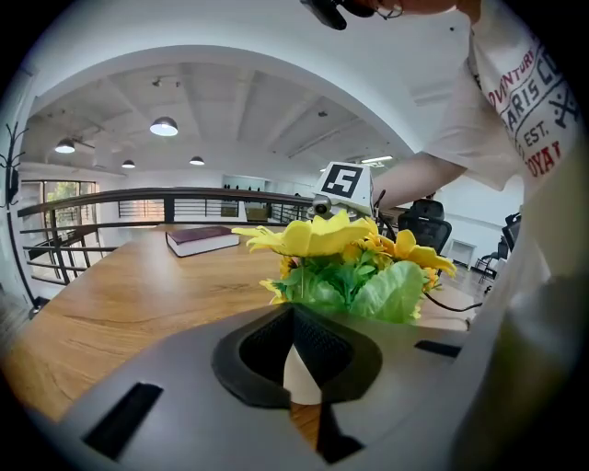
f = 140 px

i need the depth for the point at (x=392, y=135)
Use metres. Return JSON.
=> {"value_m": 1.46}
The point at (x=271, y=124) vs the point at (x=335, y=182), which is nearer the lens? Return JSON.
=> {"value": "point at (x=335, y=182)"}
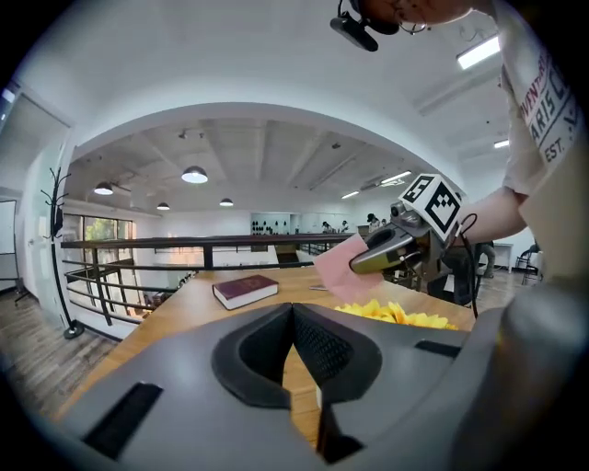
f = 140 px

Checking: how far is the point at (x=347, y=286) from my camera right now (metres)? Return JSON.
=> {"value_m": 0.22}
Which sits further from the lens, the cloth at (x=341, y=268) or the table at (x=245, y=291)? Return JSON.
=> {"value": "table"}
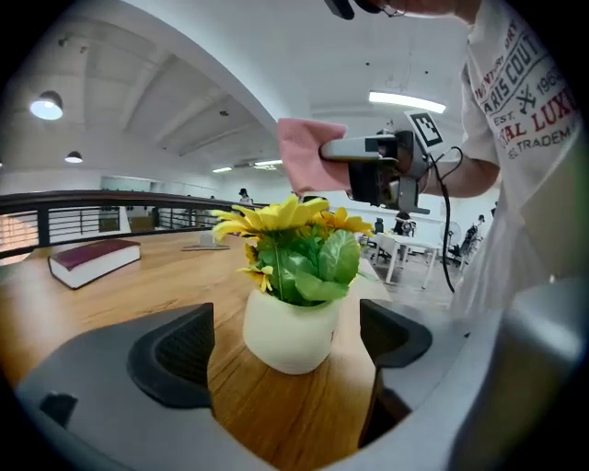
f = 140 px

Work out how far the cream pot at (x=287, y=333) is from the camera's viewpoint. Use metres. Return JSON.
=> {"value_m": 0.10}
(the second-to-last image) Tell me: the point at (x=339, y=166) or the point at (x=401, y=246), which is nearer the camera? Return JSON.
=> {"value": "point at (x=401, y=246)"}
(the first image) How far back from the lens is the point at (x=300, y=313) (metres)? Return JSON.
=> {"value_m": 0.09}
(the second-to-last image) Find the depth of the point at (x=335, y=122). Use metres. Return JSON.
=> {"value_m": 1.14}
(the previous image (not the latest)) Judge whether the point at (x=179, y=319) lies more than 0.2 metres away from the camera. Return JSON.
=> {"value": true}
